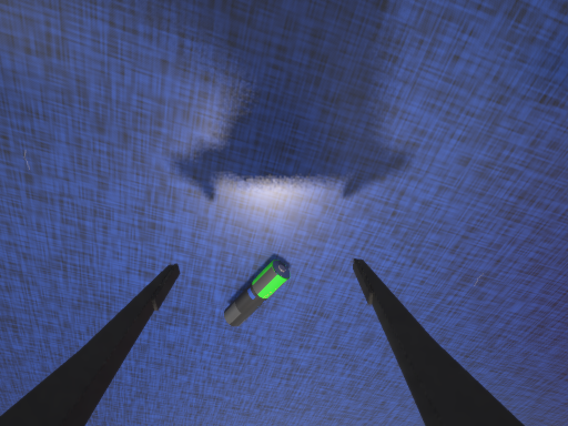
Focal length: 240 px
Q: Is pixel x=148, y=364 nearer the camera than the battery at pixel x=256, y=293 is? Write 1 for yes and 0 for no.
A: 0
Q: Which is the more faraway one, pixel x=508, y=343 or pixel x=166, y=113?
A: pixel x=508, y=343
Q: Let me know the depth of pixel x=472, y=301. Use mm.
A: 206
Q: What's the depth of pixel x=118, y=110 in this frame? Use mm.
A: 145
Q: Please report the distance between the lens and pixel x=185, y=378. Use mm.
A: 255
